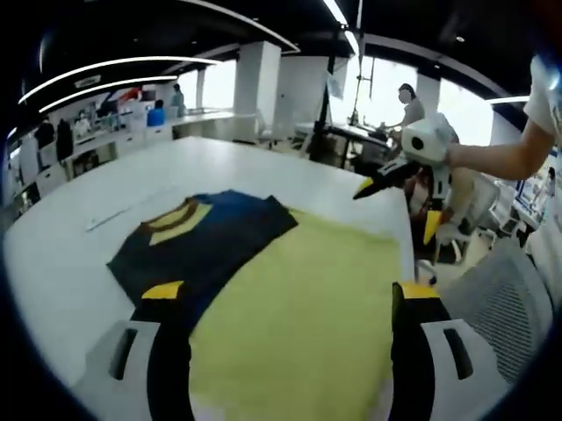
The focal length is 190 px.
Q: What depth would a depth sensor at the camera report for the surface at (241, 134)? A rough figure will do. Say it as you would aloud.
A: three hundred eighteen centimetres
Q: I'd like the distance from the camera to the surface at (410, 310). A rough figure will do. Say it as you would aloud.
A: six centimetres
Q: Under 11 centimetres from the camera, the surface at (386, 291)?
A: no
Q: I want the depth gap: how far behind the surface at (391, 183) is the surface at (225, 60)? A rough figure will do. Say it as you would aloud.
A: three hundred fifty-nine centimetres
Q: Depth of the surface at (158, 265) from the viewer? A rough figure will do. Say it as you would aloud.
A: twenty-one centimetres
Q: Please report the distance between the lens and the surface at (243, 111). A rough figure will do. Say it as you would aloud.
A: three hundred seventy-four centimetres
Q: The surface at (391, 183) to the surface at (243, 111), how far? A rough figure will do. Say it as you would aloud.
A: four hundred twenty-one centimetres
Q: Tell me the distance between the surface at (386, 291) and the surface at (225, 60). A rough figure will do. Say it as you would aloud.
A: six hundred two centimetres
